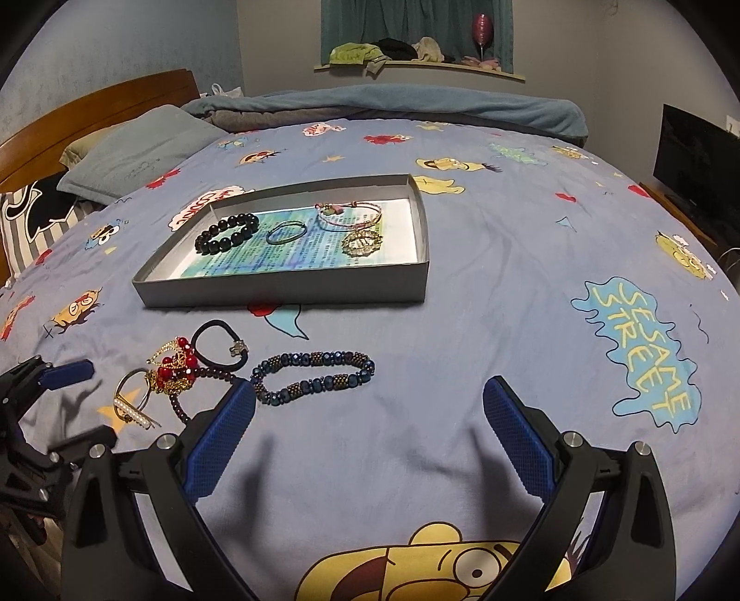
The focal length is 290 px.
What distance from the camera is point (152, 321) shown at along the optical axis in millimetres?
223

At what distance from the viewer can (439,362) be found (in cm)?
16.8

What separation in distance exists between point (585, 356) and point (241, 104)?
143.8 centimetres

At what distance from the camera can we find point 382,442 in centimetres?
13.2

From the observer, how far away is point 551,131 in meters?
0.77

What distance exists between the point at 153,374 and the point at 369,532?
0.633ft

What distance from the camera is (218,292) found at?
217 mm

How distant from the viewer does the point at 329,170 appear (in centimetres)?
48.0

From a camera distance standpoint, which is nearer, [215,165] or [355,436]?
[355,436]

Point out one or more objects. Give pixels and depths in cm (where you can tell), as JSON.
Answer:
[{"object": "blue beaded bracelet", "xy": [319, 383]}, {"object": "cartoon-print bedspread", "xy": [463, 323], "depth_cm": 19.0}, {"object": "shallow gray box", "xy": [287, 289], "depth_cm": 21.0}, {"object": "black hair tie", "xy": [199, 333]}, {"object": "black bead bracelet", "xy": [226, 233]}]

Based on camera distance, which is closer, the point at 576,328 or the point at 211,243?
the point at 576,328

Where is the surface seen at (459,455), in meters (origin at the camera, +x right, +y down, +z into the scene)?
(0.047, 0.076, 0.122)

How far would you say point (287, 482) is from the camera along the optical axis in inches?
4.67

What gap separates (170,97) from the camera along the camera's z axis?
3.317ft

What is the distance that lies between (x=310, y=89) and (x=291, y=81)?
0.602ft

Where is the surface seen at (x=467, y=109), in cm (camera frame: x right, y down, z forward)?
(38.0, -72.8, 84.2)

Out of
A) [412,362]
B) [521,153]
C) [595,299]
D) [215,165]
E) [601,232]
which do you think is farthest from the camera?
[215,165]

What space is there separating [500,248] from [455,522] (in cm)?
23.7
